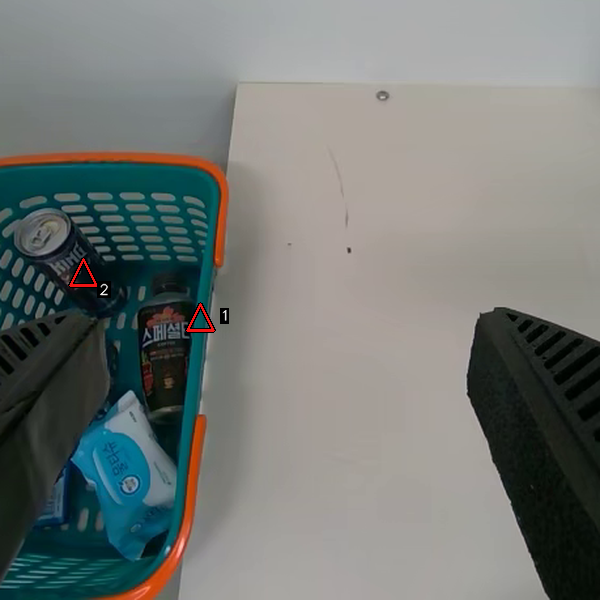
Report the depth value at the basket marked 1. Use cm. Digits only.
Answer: 40.1
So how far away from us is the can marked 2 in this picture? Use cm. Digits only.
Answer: 52.6
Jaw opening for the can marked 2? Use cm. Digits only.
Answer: 5.1
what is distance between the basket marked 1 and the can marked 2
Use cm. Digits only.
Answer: 20.1
